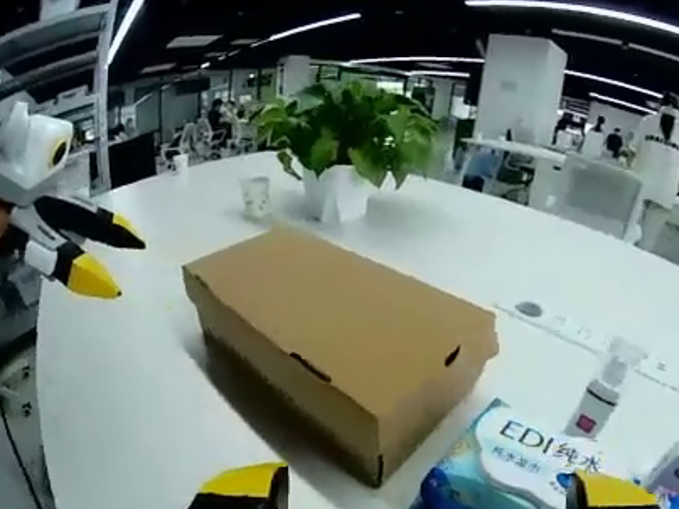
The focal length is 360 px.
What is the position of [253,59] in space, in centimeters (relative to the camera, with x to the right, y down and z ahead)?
(-192.4, -389.9, 628.9)

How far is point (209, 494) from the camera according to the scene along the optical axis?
80 mm

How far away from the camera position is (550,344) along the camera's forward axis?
0.369m

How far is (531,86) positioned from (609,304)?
16.633 ft

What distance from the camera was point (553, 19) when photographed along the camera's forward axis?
3.441 metres

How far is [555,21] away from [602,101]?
2.163 meters

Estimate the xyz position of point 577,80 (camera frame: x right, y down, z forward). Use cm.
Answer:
(386.4, -331.9, 472.9)

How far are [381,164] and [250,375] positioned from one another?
480 mm

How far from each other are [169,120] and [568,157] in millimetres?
6662

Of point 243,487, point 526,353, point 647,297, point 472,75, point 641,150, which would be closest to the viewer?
point 243,487

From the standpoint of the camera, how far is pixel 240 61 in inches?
245.30

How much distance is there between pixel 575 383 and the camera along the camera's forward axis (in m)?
0.305

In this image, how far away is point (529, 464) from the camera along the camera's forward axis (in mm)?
162

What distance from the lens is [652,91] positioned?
3.679 m

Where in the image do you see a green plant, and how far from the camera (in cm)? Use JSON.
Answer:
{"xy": [342, 130], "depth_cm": 63.9}

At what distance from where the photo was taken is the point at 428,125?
2.242 ft

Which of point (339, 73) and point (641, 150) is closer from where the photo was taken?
point (641, 150)

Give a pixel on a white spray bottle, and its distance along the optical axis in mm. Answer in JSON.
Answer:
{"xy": [600, 385], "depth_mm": 188}

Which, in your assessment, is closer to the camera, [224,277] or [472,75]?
[224,277]
